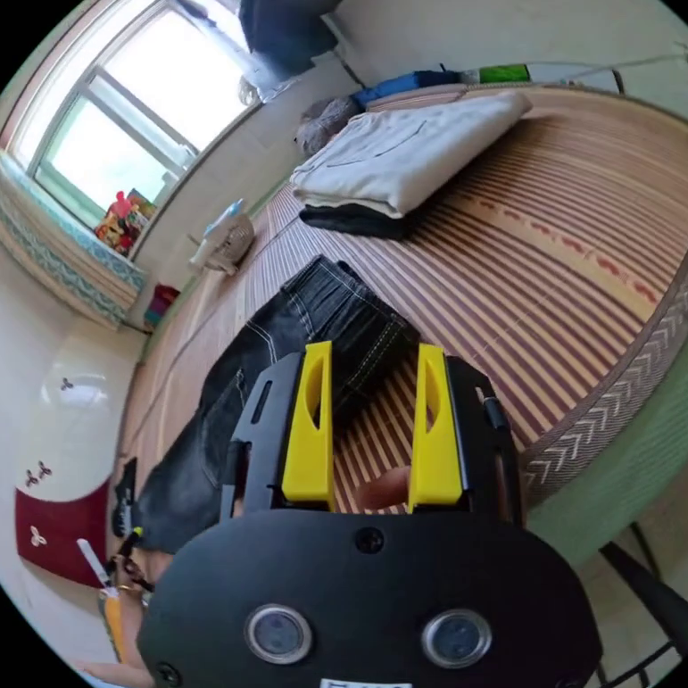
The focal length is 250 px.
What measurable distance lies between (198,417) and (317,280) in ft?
1.557

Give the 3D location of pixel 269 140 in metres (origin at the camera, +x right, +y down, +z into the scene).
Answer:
(-0.664, -1.672, 1.639)

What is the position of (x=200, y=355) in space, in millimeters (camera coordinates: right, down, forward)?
(-537, 42, 856)

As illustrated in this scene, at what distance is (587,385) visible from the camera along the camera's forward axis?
0.502ft

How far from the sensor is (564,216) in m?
0.225

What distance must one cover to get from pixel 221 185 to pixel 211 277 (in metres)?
0.971

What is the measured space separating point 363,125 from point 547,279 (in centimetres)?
71.3

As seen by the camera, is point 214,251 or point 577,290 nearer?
point 577,290

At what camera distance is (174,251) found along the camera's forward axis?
1.987 metres

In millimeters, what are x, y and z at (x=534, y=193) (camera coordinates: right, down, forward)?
(285, -235, 269)

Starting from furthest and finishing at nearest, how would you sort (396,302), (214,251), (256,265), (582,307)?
(214,251)
(256,265)
(396,302)
(582,307)

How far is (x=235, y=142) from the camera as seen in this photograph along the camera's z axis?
156.9 cm

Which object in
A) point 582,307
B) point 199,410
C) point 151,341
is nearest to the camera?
point 582,307

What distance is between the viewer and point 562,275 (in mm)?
206

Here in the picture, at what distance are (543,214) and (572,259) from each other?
9.4 centimetres

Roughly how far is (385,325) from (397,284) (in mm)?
148

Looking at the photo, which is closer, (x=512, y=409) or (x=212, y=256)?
(x=512, y=409)

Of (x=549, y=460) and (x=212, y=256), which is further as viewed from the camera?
(x=212, y=256)

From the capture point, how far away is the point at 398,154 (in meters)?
0.358

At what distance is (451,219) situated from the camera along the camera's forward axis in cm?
35.5

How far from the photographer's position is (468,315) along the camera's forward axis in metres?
0.267

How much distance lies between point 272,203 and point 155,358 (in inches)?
57.75

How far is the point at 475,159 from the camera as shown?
0.389m
